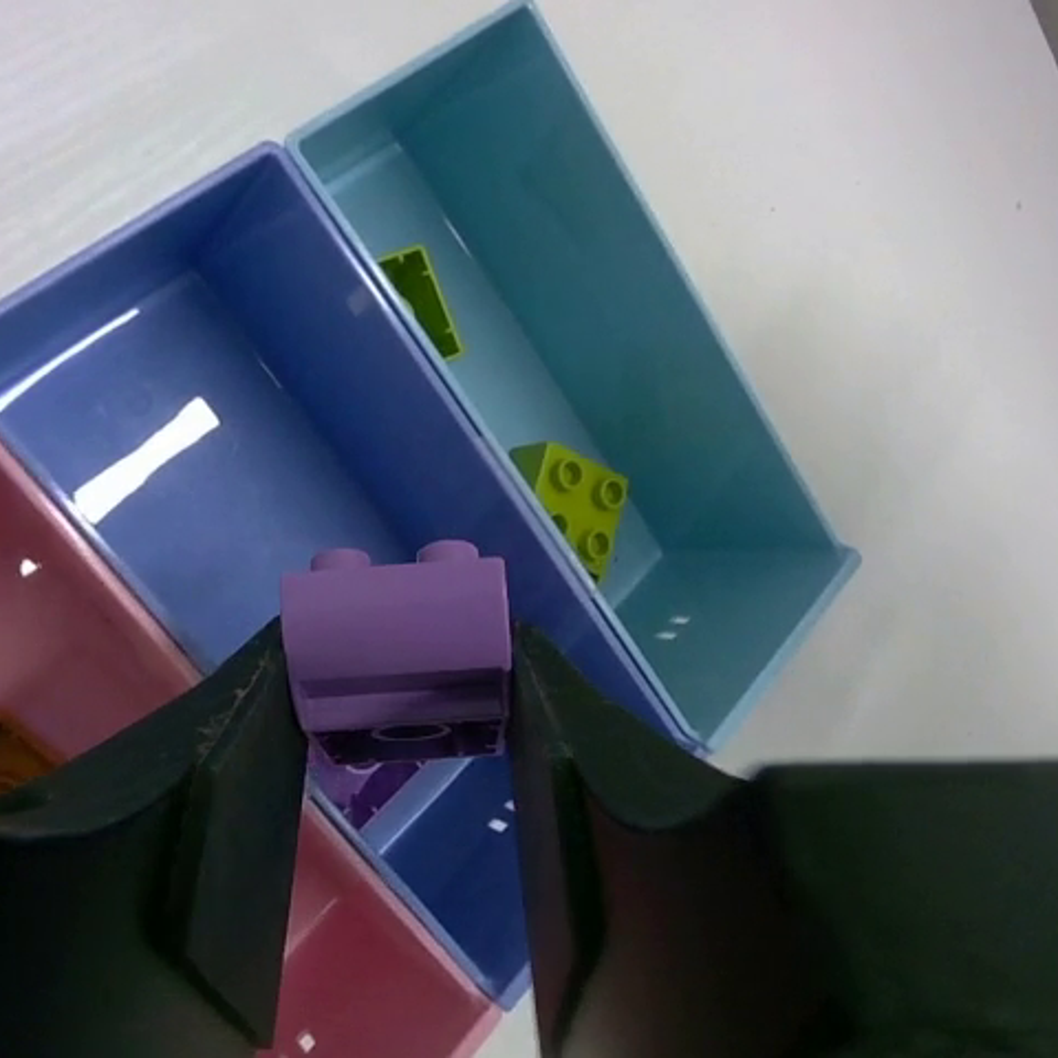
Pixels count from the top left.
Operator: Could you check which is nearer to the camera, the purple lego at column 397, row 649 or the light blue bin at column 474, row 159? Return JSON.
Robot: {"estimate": "purple lego"}
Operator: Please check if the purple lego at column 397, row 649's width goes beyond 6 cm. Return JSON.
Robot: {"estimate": false}
